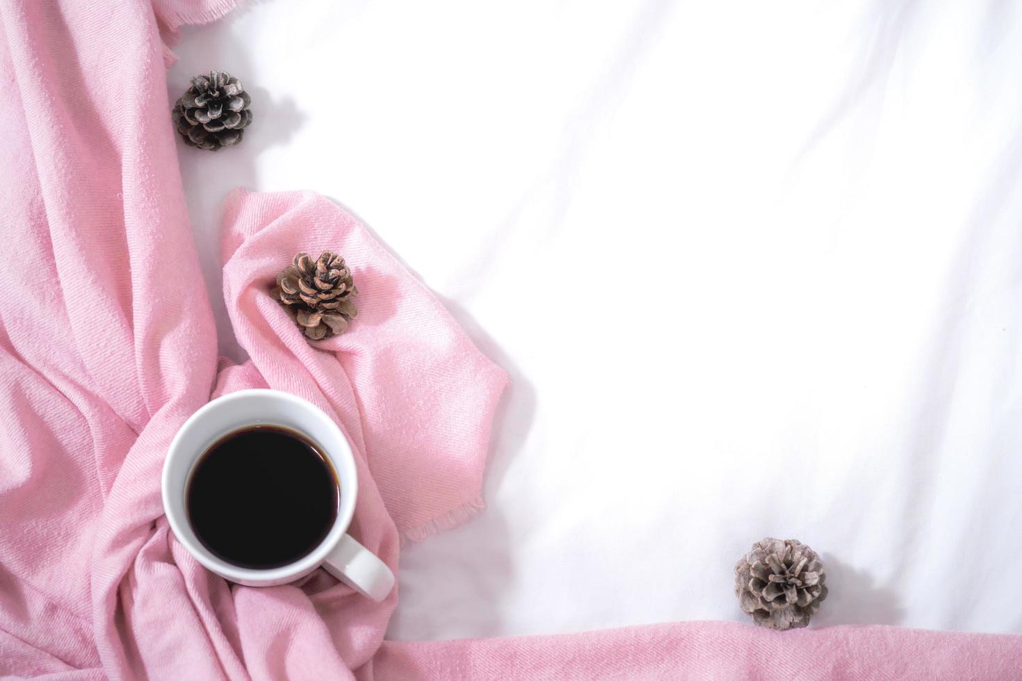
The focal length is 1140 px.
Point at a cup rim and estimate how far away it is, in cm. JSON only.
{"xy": [336, 461], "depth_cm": 52.0}
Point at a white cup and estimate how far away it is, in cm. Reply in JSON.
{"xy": [328, 442], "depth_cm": 52.0}
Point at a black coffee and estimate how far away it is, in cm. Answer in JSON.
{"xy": [263, 497], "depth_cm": 52.1}
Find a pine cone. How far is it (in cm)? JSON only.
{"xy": [780, 583], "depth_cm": 55.8}
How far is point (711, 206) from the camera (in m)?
0.603
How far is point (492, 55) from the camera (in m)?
0.604
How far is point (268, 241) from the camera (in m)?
0.565
